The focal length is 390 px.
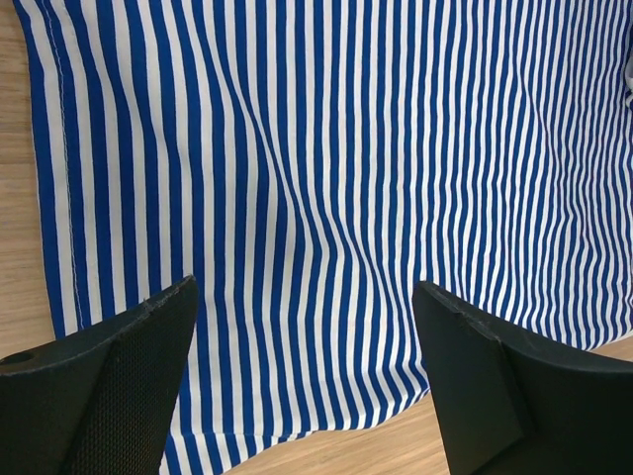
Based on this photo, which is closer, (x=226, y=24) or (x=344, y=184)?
(x=226, y=24)

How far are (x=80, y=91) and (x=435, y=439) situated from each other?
0.299 metres

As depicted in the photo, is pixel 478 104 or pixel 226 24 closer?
pixel 226 24

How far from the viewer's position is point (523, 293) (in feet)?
0.931

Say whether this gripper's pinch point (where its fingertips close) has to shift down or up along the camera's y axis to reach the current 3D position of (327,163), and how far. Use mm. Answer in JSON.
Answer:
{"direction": "up", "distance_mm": 57}

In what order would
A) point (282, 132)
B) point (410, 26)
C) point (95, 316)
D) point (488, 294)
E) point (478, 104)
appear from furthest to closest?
point (488, 294) > point (478, 104) > point (410, 26) > point (282, 132) > point (95, 316)

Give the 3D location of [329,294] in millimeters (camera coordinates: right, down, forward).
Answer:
(7, 30, 211)

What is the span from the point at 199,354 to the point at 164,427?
73mm

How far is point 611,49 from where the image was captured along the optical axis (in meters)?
0.287

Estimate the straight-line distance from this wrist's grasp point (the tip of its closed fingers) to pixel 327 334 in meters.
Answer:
0.074

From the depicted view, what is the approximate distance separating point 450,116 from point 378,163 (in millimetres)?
58

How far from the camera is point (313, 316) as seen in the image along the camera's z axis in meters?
0.209

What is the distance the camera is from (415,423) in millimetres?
266

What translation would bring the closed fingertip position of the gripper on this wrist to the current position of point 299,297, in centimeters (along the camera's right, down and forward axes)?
(-0.6, 1.2, 5.5)

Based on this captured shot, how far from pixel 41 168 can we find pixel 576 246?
13.56 inches

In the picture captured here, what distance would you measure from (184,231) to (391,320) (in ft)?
0.414

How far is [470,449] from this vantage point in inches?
3.84

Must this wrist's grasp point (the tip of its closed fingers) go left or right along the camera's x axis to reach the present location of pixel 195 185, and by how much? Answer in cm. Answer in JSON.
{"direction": "left", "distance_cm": 5.1}

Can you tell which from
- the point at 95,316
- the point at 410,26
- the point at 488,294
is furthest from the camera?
the point at 488,294

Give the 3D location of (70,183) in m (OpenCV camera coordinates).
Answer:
(-0.098, -0.022, 0.152)

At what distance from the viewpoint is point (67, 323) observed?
15.9 centimetres

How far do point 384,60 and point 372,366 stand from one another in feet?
0.561

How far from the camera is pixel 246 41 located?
17.3 cm

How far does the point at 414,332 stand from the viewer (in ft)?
0.777

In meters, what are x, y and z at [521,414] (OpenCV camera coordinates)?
(0.039, 0.034, 0.074)

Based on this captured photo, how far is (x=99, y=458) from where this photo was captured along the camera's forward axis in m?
0.079

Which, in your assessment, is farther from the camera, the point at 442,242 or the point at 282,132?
the point at 442,242
